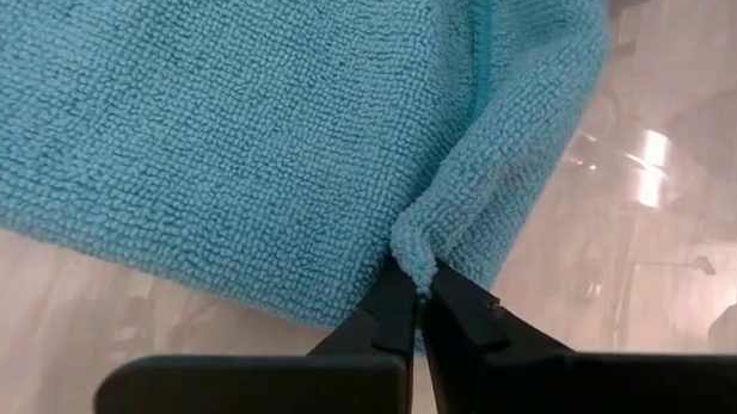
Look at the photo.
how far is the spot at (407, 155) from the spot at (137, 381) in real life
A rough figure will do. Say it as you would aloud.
ten centimetres
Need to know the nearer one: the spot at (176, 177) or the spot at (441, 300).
the spot at (441, 300)
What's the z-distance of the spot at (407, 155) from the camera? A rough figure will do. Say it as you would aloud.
twelve centimetres
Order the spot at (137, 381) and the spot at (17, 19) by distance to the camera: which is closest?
the spot at (137, 381)
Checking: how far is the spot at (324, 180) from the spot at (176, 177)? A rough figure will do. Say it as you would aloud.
four centimetres
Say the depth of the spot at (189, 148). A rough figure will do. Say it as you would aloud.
eleven centimetres
